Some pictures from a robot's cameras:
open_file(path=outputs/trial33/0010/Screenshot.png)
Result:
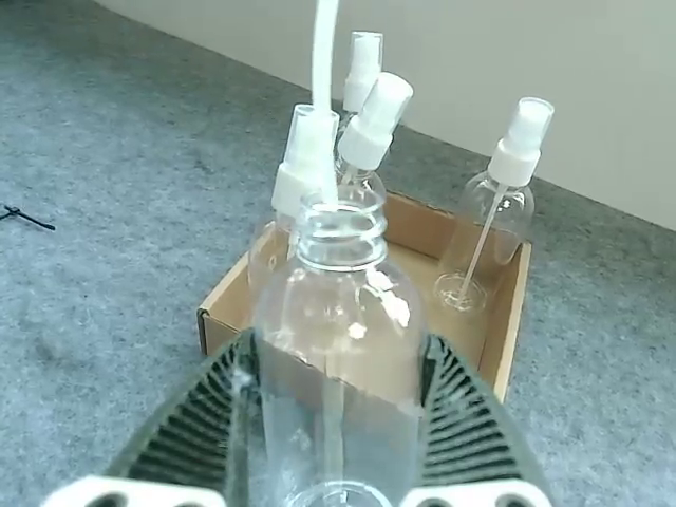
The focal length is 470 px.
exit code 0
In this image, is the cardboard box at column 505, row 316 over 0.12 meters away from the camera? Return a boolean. true
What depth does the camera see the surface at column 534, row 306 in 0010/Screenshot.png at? 0.330 meters
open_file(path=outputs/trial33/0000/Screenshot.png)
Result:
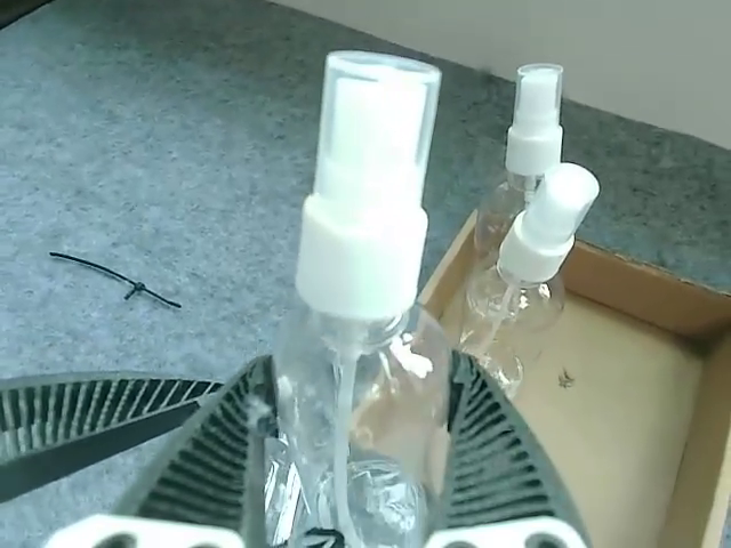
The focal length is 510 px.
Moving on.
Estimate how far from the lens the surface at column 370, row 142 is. 0.073 meters
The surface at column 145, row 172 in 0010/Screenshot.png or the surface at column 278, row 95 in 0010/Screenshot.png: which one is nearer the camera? the surface at column 145, row 172 in 0010/Screenshot.png
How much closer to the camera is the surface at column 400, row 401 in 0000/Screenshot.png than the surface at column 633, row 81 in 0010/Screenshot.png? 0.279 meters
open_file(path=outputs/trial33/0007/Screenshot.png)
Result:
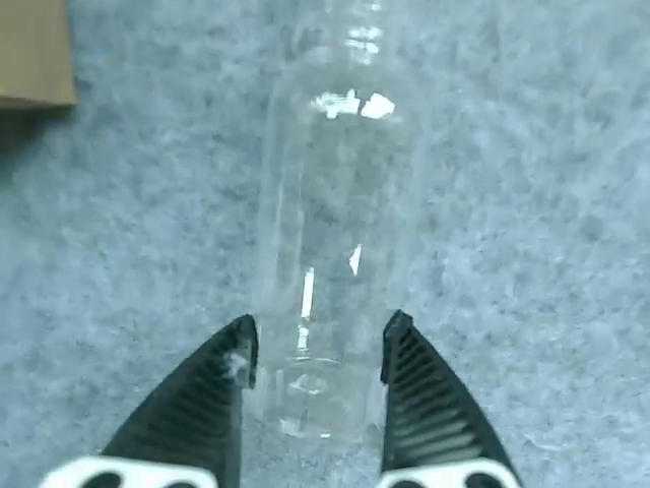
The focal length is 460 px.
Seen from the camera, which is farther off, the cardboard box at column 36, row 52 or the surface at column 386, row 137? the surface at column 386, row 137
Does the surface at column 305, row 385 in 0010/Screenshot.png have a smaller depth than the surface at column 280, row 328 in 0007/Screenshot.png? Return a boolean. true
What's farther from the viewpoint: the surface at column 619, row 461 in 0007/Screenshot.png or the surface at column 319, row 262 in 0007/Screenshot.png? the surface at column 619, row 461 in 0007/Screenshot.png
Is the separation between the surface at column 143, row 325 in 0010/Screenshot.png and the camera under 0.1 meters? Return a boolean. false
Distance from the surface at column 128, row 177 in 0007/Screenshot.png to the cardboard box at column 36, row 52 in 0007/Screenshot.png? 0.039 meters
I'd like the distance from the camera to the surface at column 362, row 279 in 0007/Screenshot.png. 0.145 meters
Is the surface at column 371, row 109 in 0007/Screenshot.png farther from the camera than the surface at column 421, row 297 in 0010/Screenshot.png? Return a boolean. false
